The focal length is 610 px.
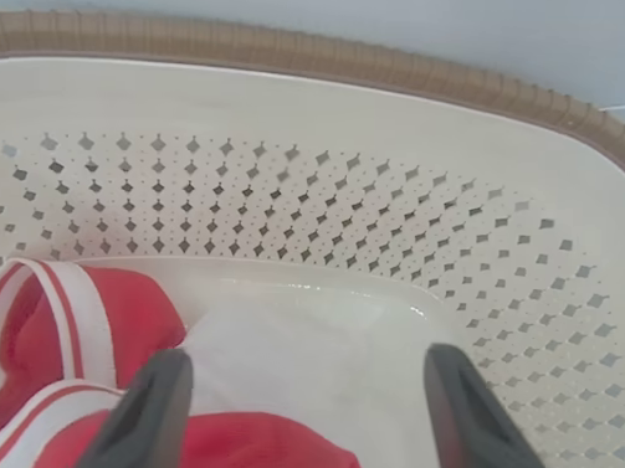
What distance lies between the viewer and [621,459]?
19.6cm

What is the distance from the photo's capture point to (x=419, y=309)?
0.941ft

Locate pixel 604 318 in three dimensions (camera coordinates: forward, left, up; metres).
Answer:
(0.207, -0.100, -0.029)

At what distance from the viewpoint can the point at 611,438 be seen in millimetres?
199

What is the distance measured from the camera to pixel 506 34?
0.605 feet

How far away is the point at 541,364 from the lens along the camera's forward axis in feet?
0.749

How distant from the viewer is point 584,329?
21.3 cm

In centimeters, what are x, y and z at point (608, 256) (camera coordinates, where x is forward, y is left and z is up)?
(20.5, -10.0, -0.8)

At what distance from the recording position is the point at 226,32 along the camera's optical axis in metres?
0.179

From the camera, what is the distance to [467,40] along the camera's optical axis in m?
0.188

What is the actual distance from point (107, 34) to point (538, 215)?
0.155 metres

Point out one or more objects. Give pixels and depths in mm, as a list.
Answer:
- basket [257, 37]: 181 mm
